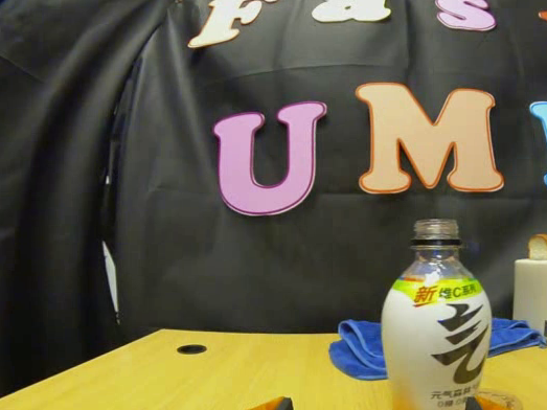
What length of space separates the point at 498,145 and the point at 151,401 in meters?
0.965

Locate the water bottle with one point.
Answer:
(435, 361)

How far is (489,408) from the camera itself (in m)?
0.092

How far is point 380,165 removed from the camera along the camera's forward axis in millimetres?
793

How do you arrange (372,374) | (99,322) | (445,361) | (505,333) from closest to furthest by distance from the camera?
(445,361) → (372,374) → (505,333) → (99,322)

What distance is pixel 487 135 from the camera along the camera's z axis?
74.2cm

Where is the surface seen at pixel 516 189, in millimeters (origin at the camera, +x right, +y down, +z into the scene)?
(614, -69, 704)

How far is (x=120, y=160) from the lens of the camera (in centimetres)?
88.3

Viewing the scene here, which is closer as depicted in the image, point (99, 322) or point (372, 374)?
point (372, 374)

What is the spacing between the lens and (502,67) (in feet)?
2.515

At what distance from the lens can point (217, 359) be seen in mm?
516

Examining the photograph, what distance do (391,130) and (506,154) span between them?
321 millimetres

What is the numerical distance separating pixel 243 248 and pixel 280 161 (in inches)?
10.57

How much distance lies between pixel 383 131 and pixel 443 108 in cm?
18.6

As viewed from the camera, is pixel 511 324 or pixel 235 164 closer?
pixel 511 324

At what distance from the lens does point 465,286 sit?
14.3cm

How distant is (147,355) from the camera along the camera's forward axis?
53.4 cm

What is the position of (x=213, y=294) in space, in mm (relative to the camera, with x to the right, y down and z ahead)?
(-163, 249, 833)
